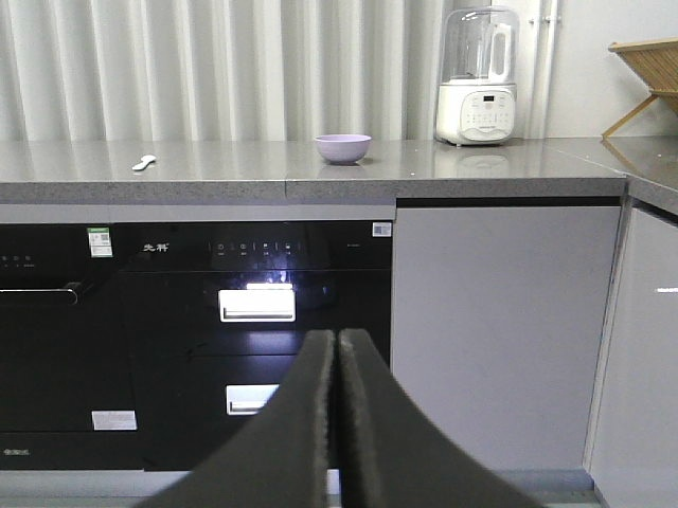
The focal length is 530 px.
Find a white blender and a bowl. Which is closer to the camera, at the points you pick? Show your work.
White blender: at (477, 89), depth ≈ 139.8 cm
Bowl: at (340, 148), depth ≈ 120.6 cm
Comparison: 120.6 < 139.8
Answer: bowl
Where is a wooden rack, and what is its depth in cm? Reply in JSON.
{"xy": [650, 58], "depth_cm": 139.1}
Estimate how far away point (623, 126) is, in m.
1.62
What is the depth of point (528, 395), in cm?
120.8
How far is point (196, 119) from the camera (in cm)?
163.3
